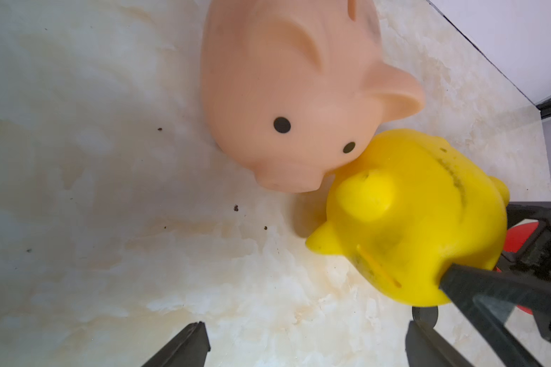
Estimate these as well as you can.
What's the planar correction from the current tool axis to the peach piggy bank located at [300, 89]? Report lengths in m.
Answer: left by 0.001 m and up by 0.083 m
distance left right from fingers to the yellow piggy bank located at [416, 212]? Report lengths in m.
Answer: right by 0.060 m
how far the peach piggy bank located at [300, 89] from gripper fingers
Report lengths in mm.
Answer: approx. 95 mm
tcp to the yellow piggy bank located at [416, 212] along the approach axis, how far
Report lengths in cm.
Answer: approx. 4.8 cm
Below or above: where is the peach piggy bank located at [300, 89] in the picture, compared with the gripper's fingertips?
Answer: above
